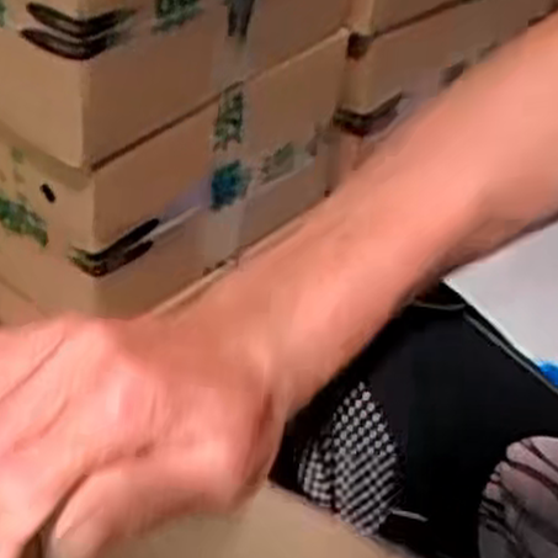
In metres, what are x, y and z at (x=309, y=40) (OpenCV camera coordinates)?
(0.023, -0.192, 0.791)

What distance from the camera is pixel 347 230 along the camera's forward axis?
365 mm

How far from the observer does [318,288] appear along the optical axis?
13.94 inches

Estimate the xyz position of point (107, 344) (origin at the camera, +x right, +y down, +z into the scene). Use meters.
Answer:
(-0.052, 0.020, 0.288)

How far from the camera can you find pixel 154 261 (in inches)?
29.88

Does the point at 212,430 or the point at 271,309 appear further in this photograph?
the point at 271,309

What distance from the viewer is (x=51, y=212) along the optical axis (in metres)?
0.712

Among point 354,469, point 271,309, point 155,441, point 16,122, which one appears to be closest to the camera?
point 155,441

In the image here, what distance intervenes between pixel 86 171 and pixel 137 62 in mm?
85

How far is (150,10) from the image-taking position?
23.92 inches

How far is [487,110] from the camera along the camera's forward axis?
14.85 inches

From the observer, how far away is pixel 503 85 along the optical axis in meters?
0.380

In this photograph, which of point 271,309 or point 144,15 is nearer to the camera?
point 271,309

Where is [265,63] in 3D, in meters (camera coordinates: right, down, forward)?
(-0.012, -0.168, 0.761)

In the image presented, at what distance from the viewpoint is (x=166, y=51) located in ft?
2.107

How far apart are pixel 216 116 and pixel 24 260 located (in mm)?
200

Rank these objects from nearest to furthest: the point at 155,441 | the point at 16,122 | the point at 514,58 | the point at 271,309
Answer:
the point at 155,441 → the point at 271,309 → the point at 514,58 → the point at 16,122

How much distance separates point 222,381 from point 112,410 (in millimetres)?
40

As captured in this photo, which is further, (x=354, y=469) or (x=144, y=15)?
(x=144, y=15)

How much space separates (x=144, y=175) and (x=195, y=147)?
0.056m

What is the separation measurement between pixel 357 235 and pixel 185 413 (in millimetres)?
109

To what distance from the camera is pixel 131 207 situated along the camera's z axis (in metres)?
0.704
